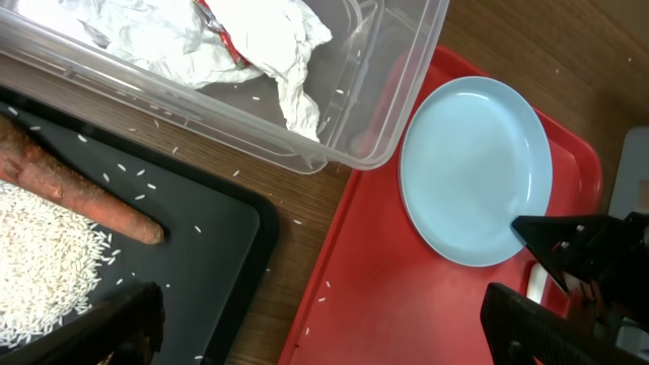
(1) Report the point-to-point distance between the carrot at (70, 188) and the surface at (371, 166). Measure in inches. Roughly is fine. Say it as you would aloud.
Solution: eight inches
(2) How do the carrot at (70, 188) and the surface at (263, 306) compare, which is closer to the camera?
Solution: the carrot at (70, 188)
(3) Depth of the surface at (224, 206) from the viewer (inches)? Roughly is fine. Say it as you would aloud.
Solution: ten inches
